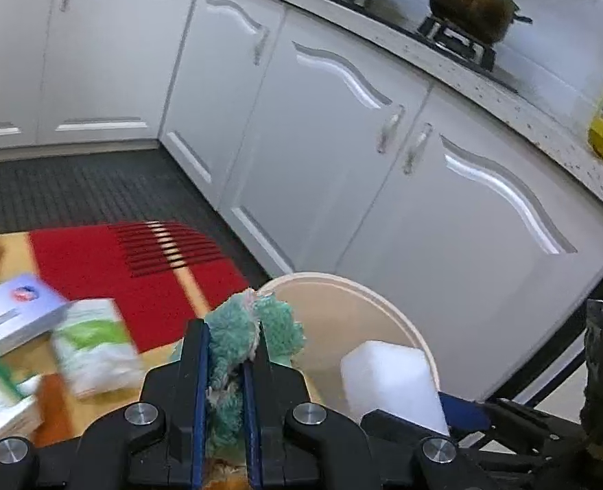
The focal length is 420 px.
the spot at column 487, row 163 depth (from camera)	675 mm
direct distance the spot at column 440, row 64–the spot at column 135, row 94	1043 mm
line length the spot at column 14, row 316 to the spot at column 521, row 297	720 mm
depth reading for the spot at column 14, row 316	222 mm
